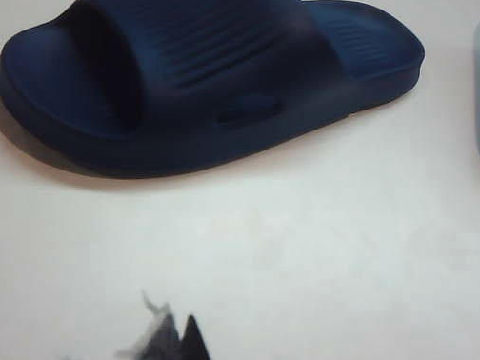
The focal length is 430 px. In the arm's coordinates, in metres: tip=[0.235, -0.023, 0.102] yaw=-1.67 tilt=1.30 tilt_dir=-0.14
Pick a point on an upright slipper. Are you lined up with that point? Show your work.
Upright slipper: at (204, 62)
Going straight down, the gripper lands: below the image
Error right in the image: about 0.002 m
Error up in the image: about 0.135 m
Image right, in the arm's axes = (cos(yaw), sin(yaw)) = (cos(-1.67), sin(-1.67)) = (-0.099, -0.995)
Image up, in the arm's axes = (-sin(yaw), cos(yaw)) = (0.995, -0.099)
Move = error right * image right + error up * image up = 0.002 * (-0.099, -0.995) + 0.135 * (0.995, -0.099) = (0.134, -0.015) m
Target = tip + move = (0.235, -0.023) + (0.134, -0.015) = (0.369, -0.038) m
Length of the move = sqrt(0.134^2 + (-0.015)^2) = 0.135 m
Lined up (within 0.02 m)? 0.135 >= 0.02, so no
